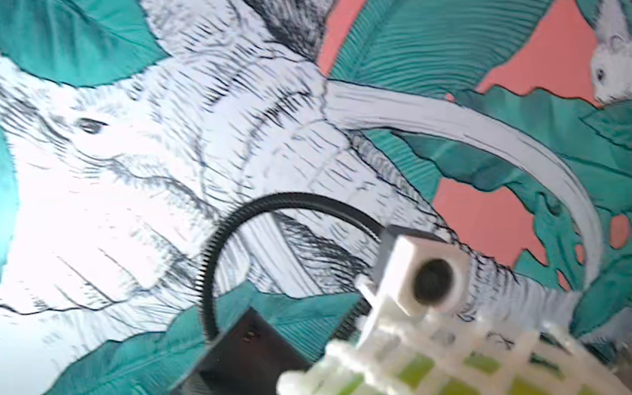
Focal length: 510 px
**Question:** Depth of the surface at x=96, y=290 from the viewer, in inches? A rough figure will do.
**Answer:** approximately 31 inches

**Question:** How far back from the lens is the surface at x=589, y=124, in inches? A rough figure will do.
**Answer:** approximately 25 inches

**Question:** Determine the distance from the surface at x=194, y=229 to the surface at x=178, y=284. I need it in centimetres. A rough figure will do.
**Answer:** approximately 8 centimetres

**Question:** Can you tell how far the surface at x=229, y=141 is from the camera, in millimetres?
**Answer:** approximately 721 millimetres

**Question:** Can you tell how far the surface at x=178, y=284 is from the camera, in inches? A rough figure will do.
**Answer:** approximately 30 inches

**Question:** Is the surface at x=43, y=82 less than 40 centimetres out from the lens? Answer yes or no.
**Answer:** no

